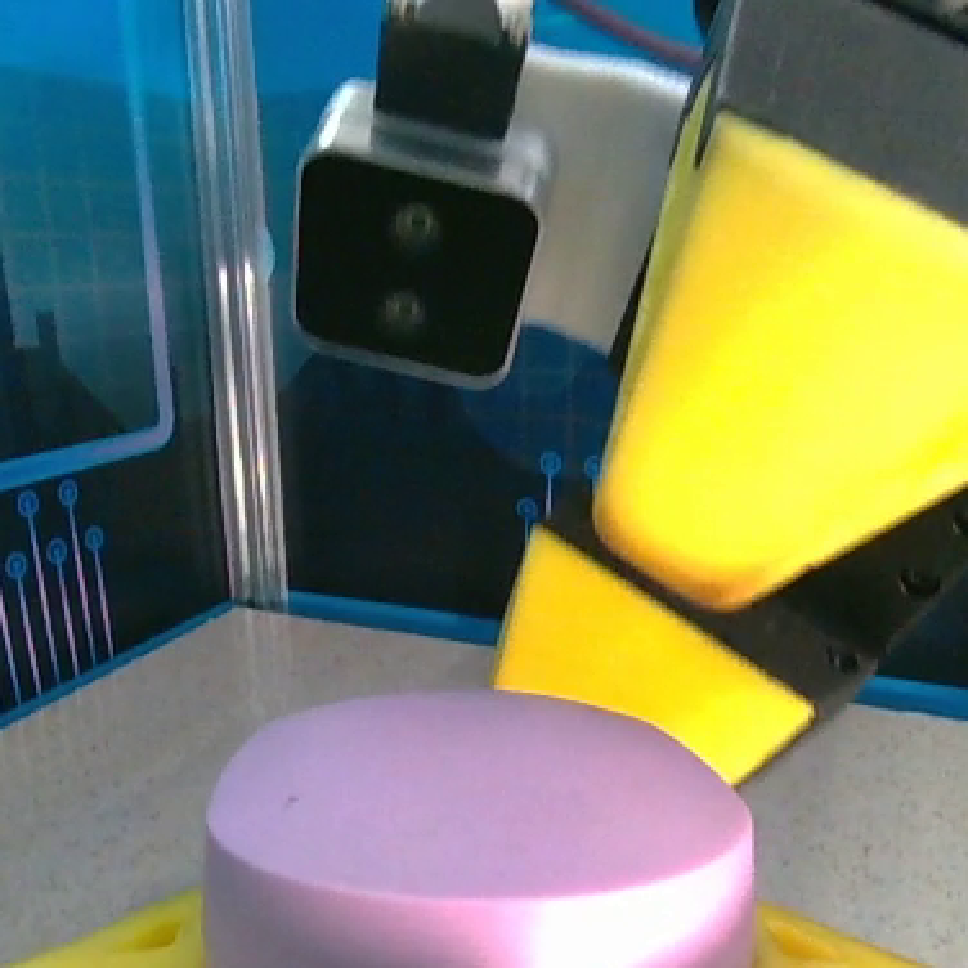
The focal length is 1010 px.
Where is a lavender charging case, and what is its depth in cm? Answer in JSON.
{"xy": [477, 915], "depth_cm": 5.4}
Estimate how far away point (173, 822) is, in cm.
53.1
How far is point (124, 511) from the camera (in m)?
0.78
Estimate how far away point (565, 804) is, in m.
0.07
